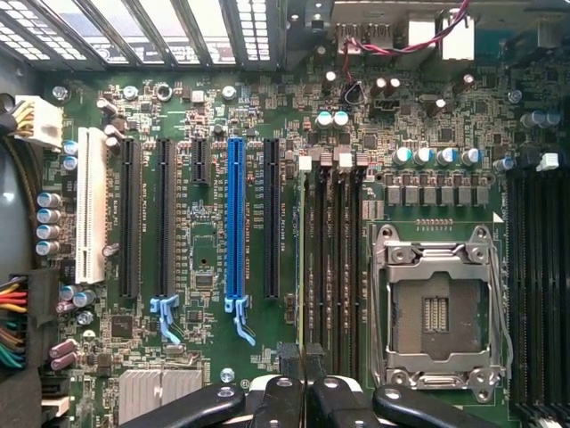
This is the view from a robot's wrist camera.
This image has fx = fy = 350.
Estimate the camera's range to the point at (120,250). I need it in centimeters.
19.6 centimeters
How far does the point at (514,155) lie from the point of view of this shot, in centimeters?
20.9 centimeters
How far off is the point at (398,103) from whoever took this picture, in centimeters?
19.9 centimeters
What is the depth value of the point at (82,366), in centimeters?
20.2 centimeters
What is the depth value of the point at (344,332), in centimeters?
20.2 centimeters
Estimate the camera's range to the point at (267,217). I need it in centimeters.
20.0 centimeters
